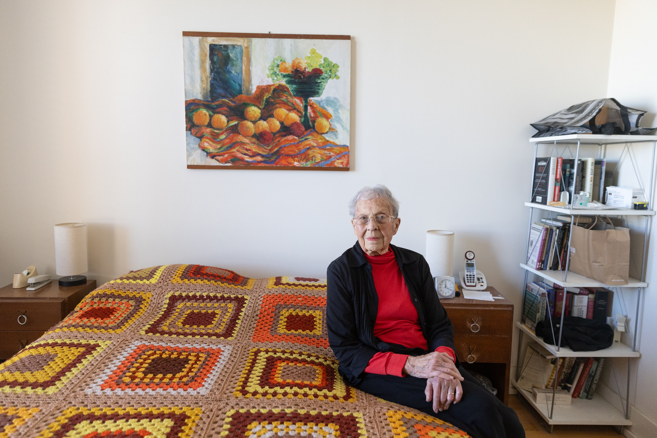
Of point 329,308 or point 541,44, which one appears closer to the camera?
point 329,308

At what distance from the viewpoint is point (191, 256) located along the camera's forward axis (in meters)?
2.68

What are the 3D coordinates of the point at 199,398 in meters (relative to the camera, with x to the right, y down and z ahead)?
(-0.44, 0.62, 1.46)

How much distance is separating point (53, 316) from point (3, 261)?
0.72 metres

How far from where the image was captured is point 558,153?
2.62 m

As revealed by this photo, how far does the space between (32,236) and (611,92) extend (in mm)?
3639

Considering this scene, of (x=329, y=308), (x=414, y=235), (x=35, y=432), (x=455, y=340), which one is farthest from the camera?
(x=414, y=235)

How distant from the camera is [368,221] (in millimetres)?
1770

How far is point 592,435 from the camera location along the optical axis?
2.30 meters

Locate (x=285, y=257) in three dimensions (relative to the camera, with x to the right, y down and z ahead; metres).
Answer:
(-0.27, 0.24, 2.68)

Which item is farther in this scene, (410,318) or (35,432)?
(410,318)

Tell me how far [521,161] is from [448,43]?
0.85 metres

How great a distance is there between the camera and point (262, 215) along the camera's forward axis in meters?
2.64

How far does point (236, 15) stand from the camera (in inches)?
97.7

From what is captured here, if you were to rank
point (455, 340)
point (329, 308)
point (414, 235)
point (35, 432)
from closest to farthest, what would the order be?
1. point (35, 432)
2. point (329, 308)
3. point (455, 340)
4. point (414, 235)

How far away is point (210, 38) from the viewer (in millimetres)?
2477

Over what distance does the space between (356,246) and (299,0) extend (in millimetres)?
1563

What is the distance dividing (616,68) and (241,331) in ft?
8.50

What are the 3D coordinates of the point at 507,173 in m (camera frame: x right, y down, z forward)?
(1.11, -0.28, 2.64)

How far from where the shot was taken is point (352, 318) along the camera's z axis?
1687mm

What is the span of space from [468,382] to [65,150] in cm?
254

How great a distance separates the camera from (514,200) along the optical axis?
8.72ft

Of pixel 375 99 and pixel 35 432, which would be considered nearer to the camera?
pixel 35 432
